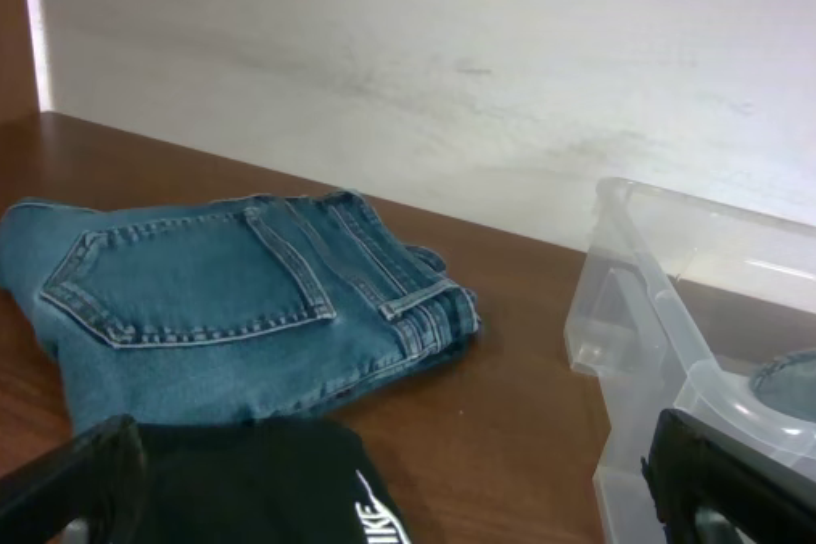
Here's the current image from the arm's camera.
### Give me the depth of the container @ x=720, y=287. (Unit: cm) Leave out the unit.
43.1

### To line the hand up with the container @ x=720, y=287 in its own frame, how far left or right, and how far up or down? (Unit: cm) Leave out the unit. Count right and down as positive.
[26.3, 14.1]

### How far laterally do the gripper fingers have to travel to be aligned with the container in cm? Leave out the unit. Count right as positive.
26.3

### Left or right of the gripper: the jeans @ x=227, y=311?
left

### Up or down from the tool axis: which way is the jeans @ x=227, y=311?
down

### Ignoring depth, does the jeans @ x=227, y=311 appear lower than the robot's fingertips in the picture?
no

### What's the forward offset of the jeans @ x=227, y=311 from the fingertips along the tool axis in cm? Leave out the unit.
19.3

